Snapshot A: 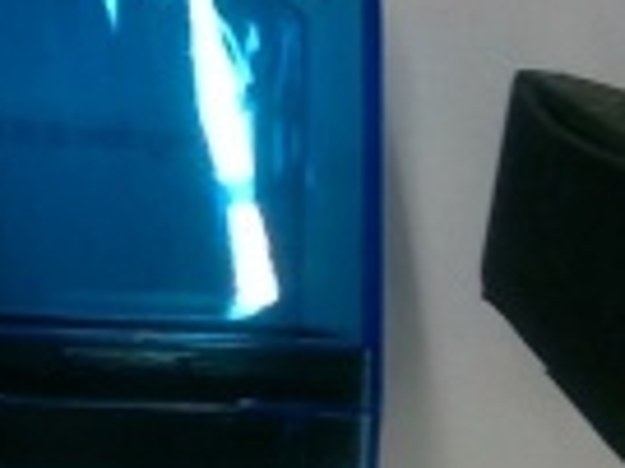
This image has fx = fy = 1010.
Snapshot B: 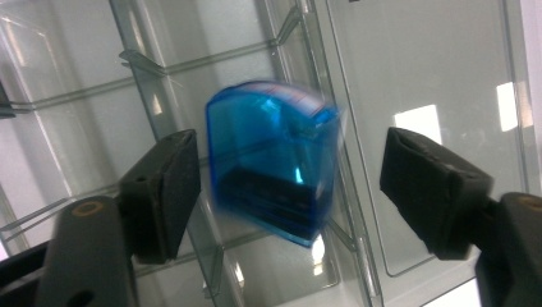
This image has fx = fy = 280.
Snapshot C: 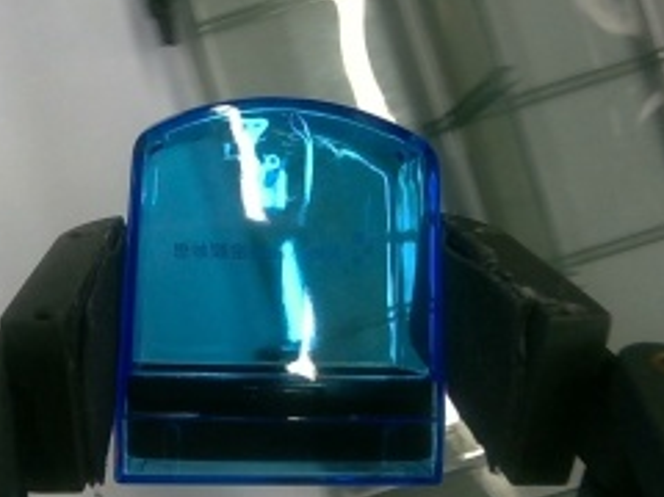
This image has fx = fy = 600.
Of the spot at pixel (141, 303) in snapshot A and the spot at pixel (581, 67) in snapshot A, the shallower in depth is the spot at pixel (141, 303) in snapshot A.
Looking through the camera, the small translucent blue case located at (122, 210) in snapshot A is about 95 mm away.
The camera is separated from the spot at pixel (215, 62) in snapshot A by 97 mm.
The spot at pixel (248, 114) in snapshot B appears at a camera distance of 119 mm.
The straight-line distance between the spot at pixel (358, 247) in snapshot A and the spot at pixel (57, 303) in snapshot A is 30 mm.
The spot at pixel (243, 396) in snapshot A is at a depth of 99 mm.
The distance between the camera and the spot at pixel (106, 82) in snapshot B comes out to 136 mm.
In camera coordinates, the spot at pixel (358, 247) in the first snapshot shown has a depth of 103 mm.
